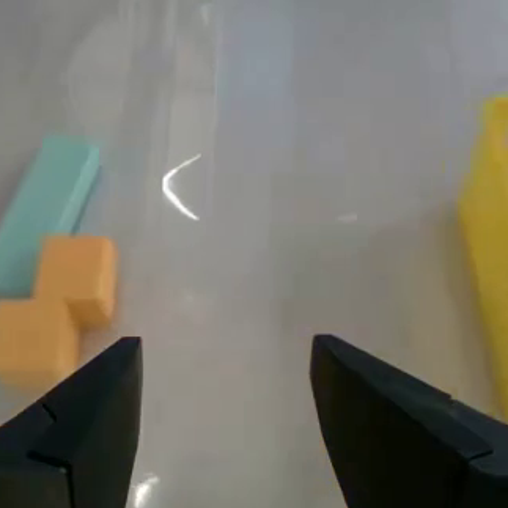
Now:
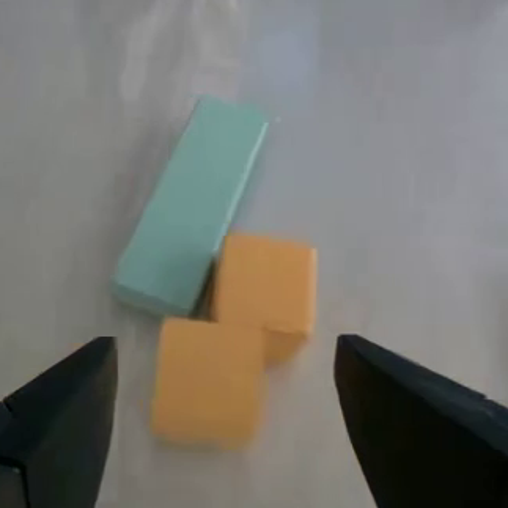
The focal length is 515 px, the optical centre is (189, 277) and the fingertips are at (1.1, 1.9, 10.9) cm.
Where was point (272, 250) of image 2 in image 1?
[77, 245]
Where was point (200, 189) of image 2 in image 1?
[39, 207]
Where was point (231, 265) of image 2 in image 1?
[46, 258]
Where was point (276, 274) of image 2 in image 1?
[78, 261]
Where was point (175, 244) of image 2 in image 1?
[17, 248]
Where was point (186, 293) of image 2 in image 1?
[22, 281]
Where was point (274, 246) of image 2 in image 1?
[79, 241]
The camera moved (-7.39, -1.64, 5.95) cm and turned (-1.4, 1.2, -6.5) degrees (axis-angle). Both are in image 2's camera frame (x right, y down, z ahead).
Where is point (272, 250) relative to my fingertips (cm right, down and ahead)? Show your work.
Same point in image 1: (77, 245)
Lens distortion: small
Corrected for the turn = (77, 245) rotated by (1.4, -1.2, 6.5) degrees = (71, 219)
Disparity in x = 71 - 272 = -201 px
Pixels from centre = 71 - 189 = -118 px
Depth = (focal length * move right - pixels from centre * move ahead) / disparity = (515 * (-7.39) - (-118) * 5.95) / (-201) = (-3805.85 - (-702.1)) / (-201) = -3103.75 / (-201) = 15.4 cm
Right of the camera = (x - centre x) * depth / focal length = (272 - 189) * 15.4 / 515 = 2.5 cm
Down from the camera = (y - centre y) * depth / focal length = (250 - 277) * 15.4 / 515 = -0.8 cm
From the fingertips = (right, down, depth) - fingertips = (2.5, -0.8, 15.4) - (1.1, 1.9, 10.9) = (1.4, -2.7, 4.5) cm
Between the fingers? no
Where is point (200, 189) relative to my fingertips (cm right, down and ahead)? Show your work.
Same point in image 1: (39, 207)
Lens distortion: small
Corrected for the turn = (39, 207) rotated by (1.4, -1.2, 6.5) degrees = (36, 176)
Disparity in x = 36 - 200 = -164 px
Pixels from centre = 36 - 189 = -153 px
Depth = (focal length * move right - pixels from centre * move ahead) / disparity = (515 * (-7.39) - (-153) * 5.95) / (-164) = (-3805.85 - (-910.35)) / (-164) = -2895.5 / (-164) = 17.7 cm
Right of the camera = (x - centre x) * depth / focal length = (200 - 189) * 17.7 / 515 = 0.4 cm
Down from the camera = (y - centre y) * depth / focal length = (189 - 277) * 17.7 / 515 = -3.0 cm
From the fingertips = (right, down, depth) - fingertips = (0.4, -3.0, 17.7) - (1.1, 1.9, 10.9) = (-0.7, -4.9, 6.8) cm
Between the fingers? no
